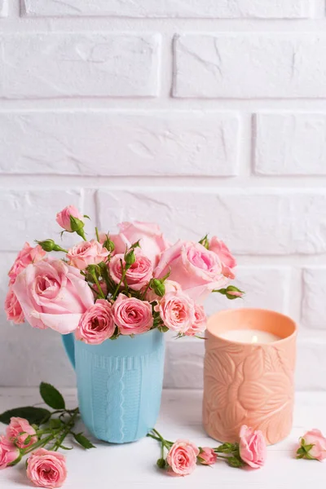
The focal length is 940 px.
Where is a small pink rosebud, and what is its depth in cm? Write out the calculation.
Position in the image: (252, 447)
Endpoints: (244, 425), (257, 468)
Size in the image = √((257 - 244)² + (468 - 425)²) = 45 px
Physical size ≈ 4.0 cm
Distance from the camera = focal length × physical size / size in the image = 940 × 4.0 / 45 = 83.6 cm
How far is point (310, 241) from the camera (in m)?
0.968
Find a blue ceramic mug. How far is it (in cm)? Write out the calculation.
Position in the image: (119, 384)
Endpoints: (119, 337), (119, 442)
Size in the image = 442 - 337 = 105 px
Physical size ≈ 9.7 cm
Distance from the camera = focal length × physical size / size in the image = 940 × 9.7 / 105 = 86.8 cm
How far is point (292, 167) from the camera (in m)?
0.953
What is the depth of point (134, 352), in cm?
85.0
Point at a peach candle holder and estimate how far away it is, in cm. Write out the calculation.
Position in the image: (248, 376)
Endpoints: (235, 441), (253, 309)
Size in the image = √((253 - 235)² + (441 - 309)²) = 133 px
Physical size ≈ 12.3 cm
Distance from the camera = focal length × physical size / size in the image = 940 × 12.3 / 133 = 86.9 cm
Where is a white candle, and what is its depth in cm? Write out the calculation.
Position in the image: (249, 336)
Endpoints: (218, 335), (280, 338)
Size in the image = √((280 - 218)² + (338 - 335)²) = 62 px
Physical size ≈ 6.0 cm
Distance from the camera = focal length × physical size / size in the image = 940 × 6.0 / 62 = 91.0 cm
